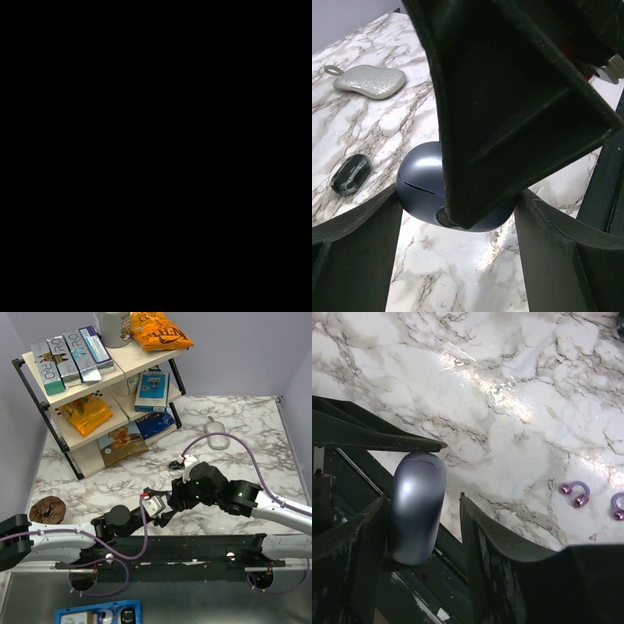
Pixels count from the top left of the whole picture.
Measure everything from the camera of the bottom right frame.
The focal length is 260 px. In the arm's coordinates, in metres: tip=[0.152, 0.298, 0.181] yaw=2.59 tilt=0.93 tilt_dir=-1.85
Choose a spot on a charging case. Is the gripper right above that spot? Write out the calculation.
Charging case: at (416, 520)
Going straight down, the gripper lands at: (423, 503)
Offset right in the image ≈ 0.007 m (as if seen from straight overhead; perspective puts the point's pixel left of the landing spot)
Offset up in the image ≈ -0.005 m
Image right, in the arm's axes = (cos(yaw), sin(yaw)) = (cos(2.59), sin(2.59)) = (-0.852, 0.524)
Image up, in the arm's axes = (-sin(yaw), cos(yaw)) = (-0.524, -0.852)
Move = offset right · image right + offset up · image up = 0.007 · (-0.852, 0.524) + (-0.005) · (-0.524, -0.852) = (-0.003, 0.008) m
Goal = tip + move = (0.152, 0.298) + (-0.003, 0.008) = (0.149, 0.306) m
Distance to move = √((-0.003)² + 0.008²) = 0.009 m
Lined up (within 0.02 m)? 0.009 < 0.02, so yes
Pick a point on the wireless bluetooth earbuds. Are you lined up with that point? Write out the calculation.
Wireless bluetooth earbuds: at (578, 502)
Going straight down, the gripper lands at: (423, 503)
Offset right in the image ≈ 0.107 m
Offset up in the image ≈ -0.015 m
Image right, in the arm's axes = (cos(yaw), sin(yaw)) = (cos(2.59), sin(2.59)) = (-0.852, 0.524)
Image up, in the arm's axes = (-sin(yaw), cos(yaw)) = (-0.524, -0.852)
Move = offset right · image right + offset up · image up = 0.107 · (-0.852, 0.524) + (-0.015) · (-0.524, -0.852) = (-0.083, 0.069) m
Goal = tip + move = (0.152, 0.298) + (-0.083, 0.069) = (0.069, 0.367) m
Distance to move = √((-0.083)² + 0.069²) = 0.108 m
Lined up (within 0.02 m)? 0.108 ≥ 0.02, so no
